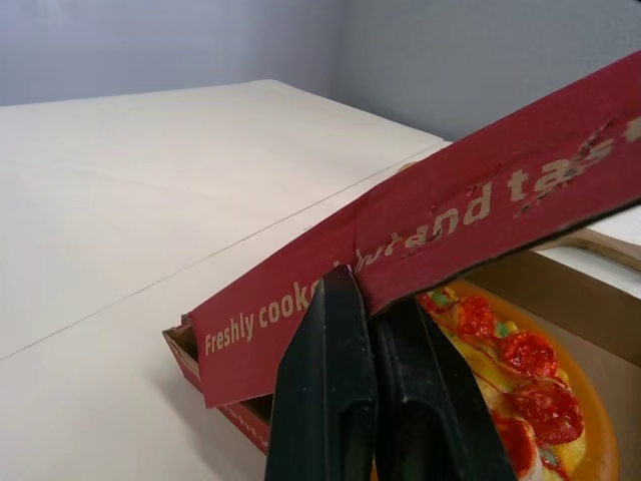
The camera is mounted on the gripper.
<question>State how much farther from the camera the spot at pixel (602, 261) is than the spot at pixel (635, 317). I need it in centimeters. Format: JSON</question>
<answer>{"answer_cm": 12.4}</answer>
<question>the depth at the spot at pixel (536, 455)? I need it in centimeters. Format: JSON</question>
<answer>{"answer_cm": 16.0}</answer>
<question>what's the real distance the spot at pixel (635, 317) to the spot at pixel (531, 442)
I need it in centimeters. Format: JSON</question>
<answer>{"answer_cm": 14.5}</answer>
